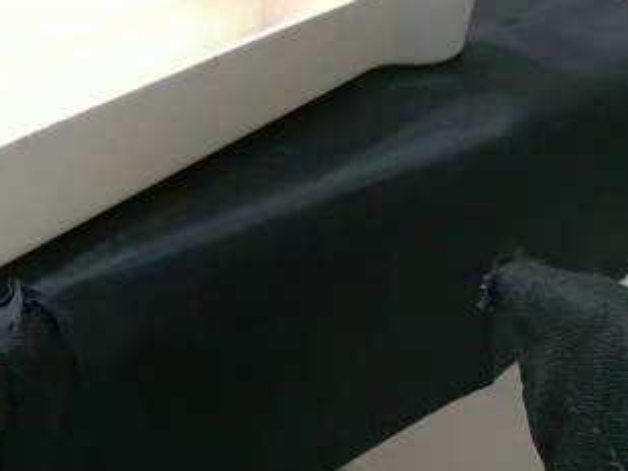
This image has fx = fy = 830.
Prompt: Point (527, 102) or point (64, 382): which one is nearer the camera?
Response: point (64, 382)

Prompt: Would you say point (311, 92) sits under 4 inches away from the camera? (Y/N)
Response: N.

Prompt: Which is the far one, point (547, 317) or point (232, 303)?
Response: point (232, 303)

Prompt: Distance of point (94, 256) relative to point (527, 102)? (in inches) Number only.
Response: 6.3

